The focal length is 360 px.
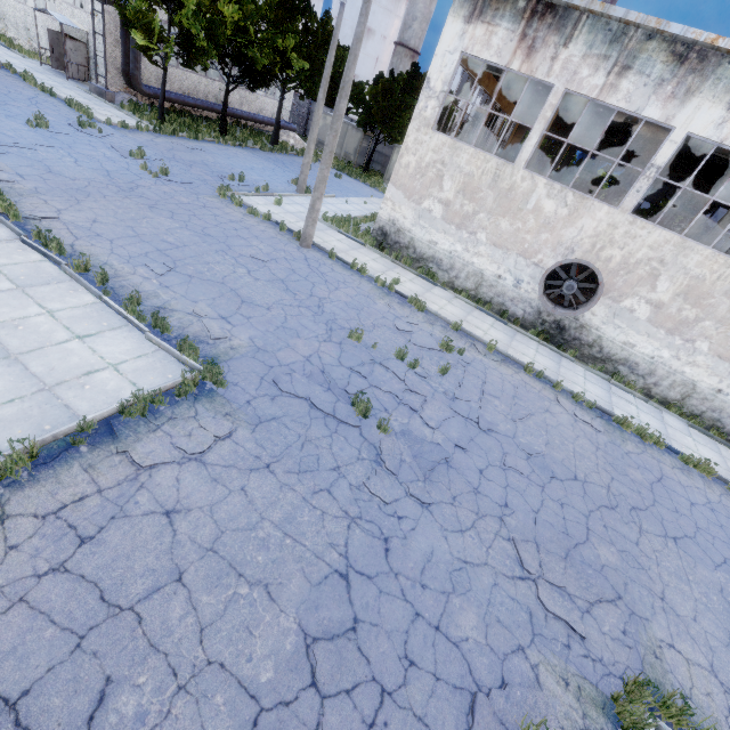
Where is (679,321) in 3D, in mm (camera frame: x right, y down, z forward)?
(11495, -1606, 13352)

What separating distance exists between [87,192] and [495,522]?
1545cm

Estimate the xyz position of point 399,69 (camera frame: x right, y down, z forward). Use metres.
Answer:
(7.12, -60.57, 74.69)

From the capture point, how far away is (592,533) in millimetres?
7574

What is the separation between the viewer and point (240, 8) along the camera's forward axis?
77.3 ft

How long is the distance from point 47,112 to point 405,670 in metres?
25.6

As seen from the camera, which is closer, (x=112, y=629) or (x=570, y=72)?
(x=112, y=629)

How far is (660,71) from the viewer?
11.4m

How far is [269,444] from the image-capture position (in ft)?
21.6

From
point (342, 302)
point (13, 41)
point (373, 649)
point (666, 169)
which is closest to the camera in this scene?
point (373, 649)

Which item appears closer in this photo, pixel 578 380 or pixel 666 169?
pixel 578 380

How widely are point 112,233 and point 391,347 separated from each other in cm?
873

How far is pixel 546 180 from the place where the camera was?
1378cm

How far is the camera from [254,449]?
6367 mm

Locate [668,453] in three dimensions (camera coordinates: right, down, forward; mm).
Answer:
(9590, 2789, 11516)

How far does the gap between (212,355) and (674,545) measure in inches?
435

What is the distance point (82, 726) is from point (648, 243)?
696 inches

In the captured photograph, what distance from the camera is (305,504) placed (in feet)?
19.3

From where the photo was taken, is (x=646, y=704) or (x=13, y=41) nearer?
(x=646, y=704)

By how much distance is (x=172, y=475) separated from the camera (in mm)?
5516

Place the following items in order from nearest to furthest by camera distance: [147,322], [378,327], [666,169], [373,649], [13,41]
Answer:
[373,649] < [147,322] < [378,327] < [666,169] < [13,41]

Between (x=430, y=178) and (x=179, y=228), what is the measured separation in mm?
10306

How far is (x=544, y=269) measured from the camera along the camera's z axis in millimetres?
14875
